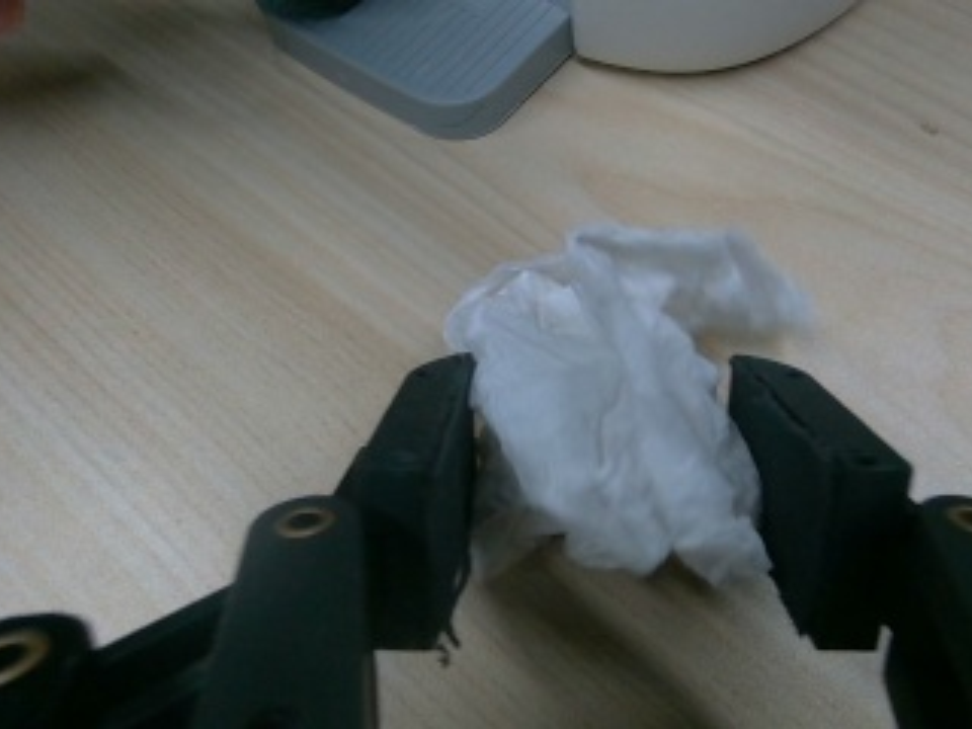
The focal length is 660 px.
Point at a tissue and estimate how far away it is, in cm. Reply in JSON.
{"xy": [618, 411], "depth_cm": 8.7}
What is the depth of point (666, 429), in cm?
8.5
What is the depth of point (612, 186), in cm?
13.6
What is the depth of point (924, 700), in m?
0.062
